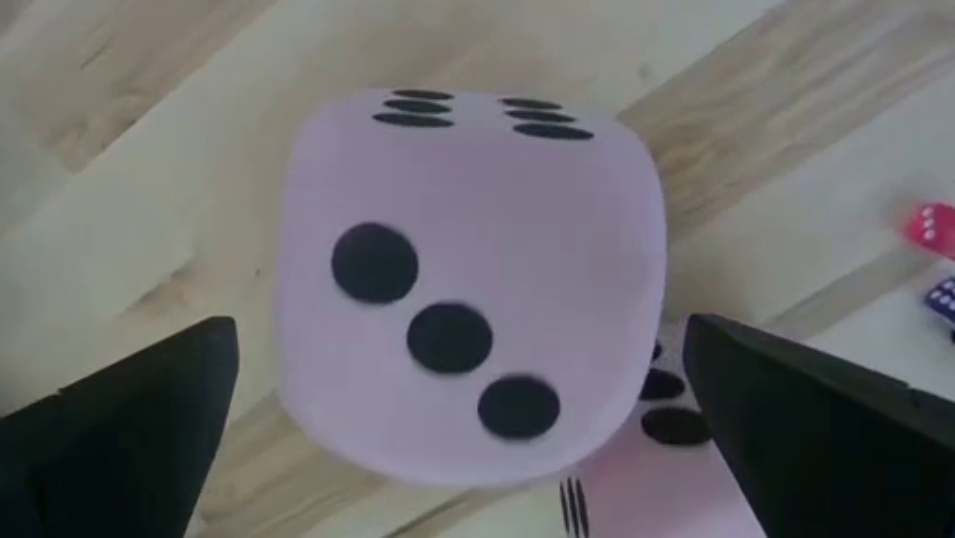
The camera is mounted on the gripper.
**Question:** From the viewpoint of the camera, is the red die located at (944, 229) to the right or left of the pink die located at (470, 255)?
A. left
B. right
**Answer:** B

**Question:** Is the red die located at (944, 229) closer to the camera than the pink die located at (470, 255)? Choose closer if so, farther if not.
A. closer
B. farther
**Answer:** B

